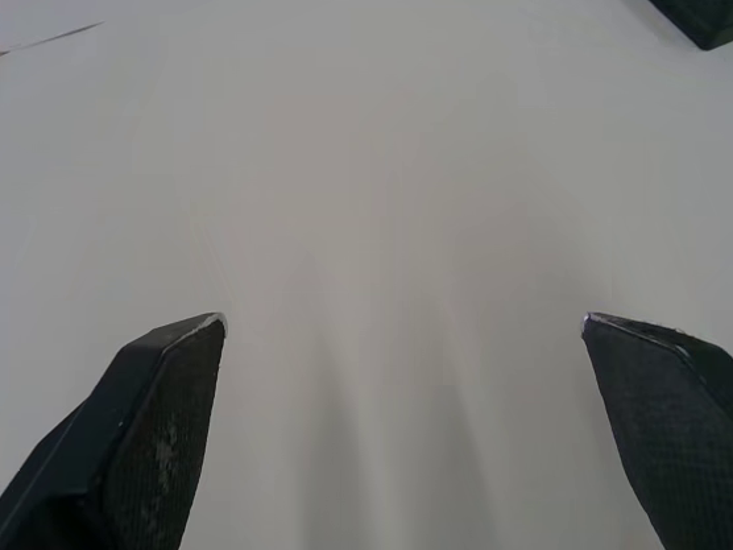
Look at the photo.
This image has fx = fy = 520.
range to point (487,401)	153 mm
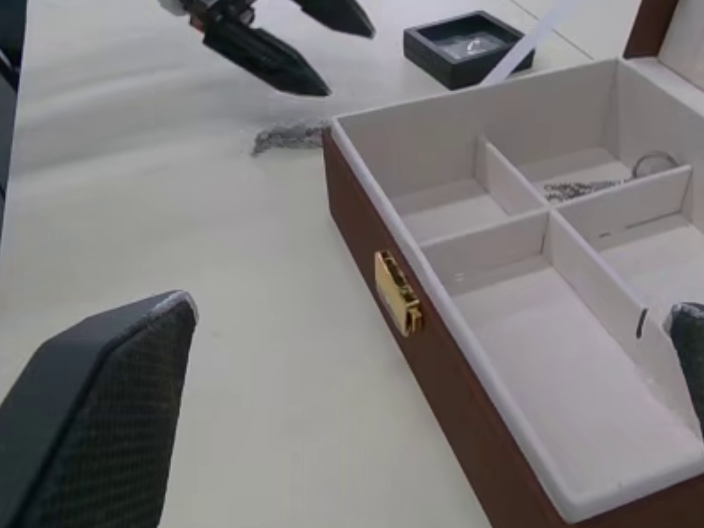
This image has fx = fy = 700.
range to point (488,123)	349 mm
